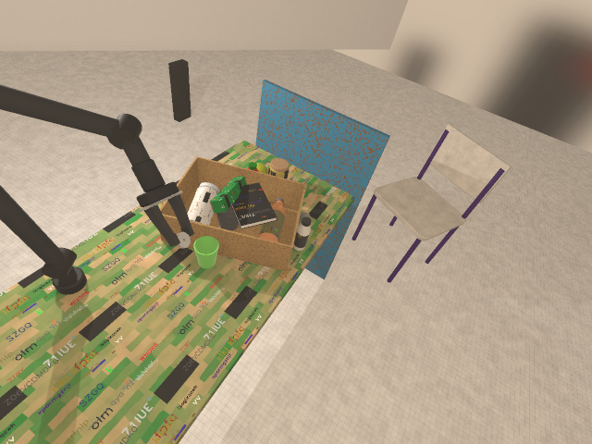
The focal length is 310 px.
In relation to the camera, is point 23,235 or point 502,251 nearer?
point 23,235

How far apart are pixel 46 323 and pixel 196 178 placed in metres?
0.609

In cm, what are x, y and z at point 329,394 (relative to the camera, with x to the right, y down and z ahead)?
(16.1, 82.4, 150.4)

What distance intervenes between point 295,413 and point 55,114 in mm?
1428

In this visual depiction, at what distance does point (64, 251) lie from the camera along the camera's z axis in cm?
76.4

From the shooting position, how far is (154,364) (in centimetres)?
73.8

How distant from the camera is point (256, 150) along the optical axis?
140.5cm

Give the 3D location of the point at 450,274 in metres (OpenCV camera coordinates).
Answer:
(1.068, 0.362, 2.182)

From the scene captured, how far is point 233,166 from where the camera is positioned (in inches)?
43.51

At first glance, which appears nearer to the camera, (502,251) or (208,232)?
(208,232)

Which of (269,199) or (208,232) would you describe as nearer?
(208,232)

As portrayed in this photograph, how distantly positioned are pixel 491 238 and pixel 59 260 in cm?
278.9

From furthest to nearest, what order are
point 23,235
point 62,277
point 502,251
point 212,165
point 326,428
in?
point 502,251 > point 326,428 > point 212,165 > point 62,277 > point 23,235

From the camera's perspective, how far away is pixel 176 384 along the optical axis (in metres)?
0.719

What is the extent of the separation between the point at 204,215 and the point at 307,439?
1.101 meters

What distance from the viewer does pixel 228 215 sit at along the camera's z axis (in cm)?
108.7

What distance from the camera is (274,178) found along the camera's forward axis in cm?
111.4

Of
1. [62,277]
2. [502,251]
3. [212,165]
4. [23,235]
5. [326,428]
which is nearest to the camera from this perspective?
[23,235]

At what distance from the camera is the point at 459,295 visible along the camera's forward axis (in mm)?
2068

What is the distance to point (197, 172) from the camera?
1.141 m

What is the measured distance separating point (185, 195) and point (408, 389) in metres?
1.426

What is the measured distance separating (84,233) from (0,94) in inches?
61.98

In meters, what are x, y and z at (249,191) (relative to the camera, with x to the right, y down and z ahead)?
(-0.157, -0.101, 1.058)
